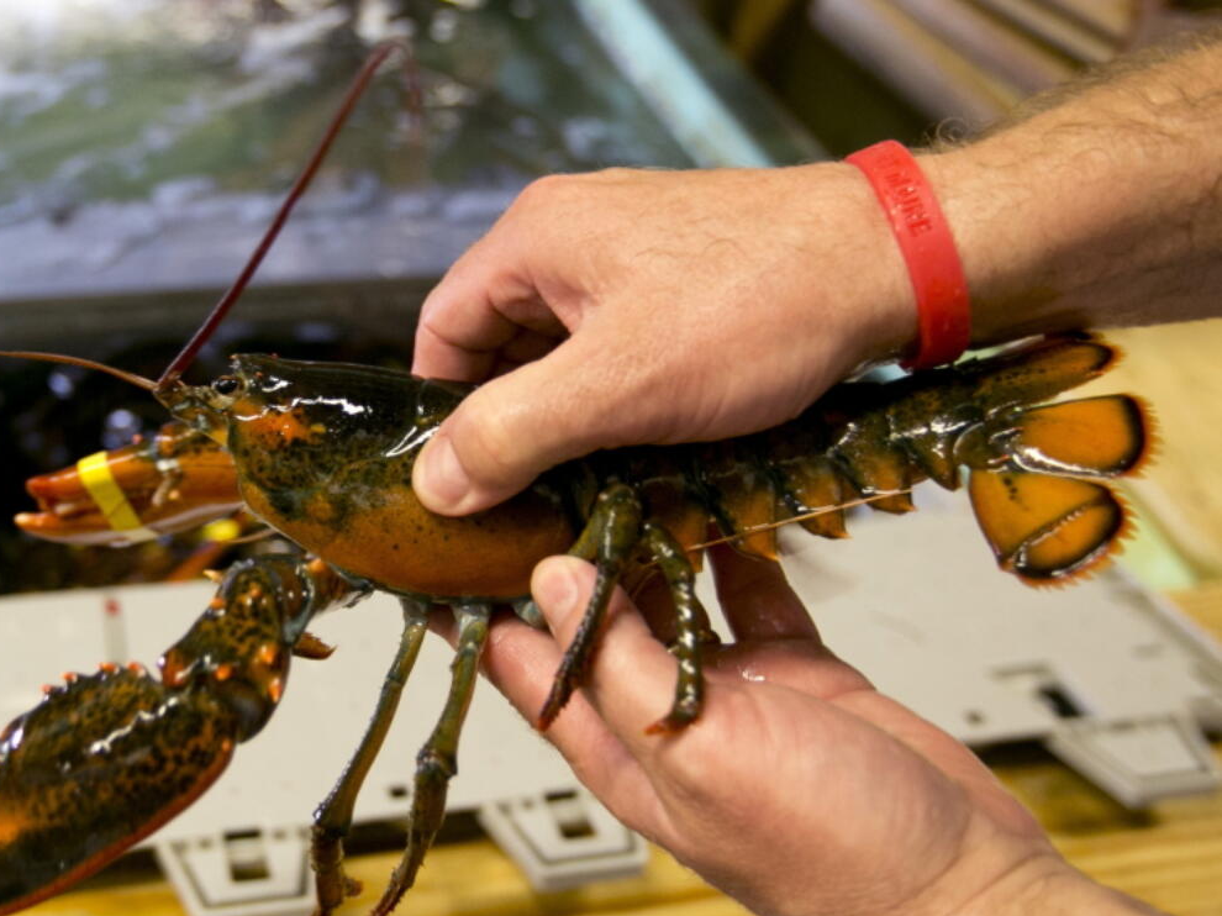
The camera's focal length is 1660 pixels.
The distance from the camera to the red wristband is 44.8 cm.
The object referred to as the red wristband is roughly 6.2 cm long.
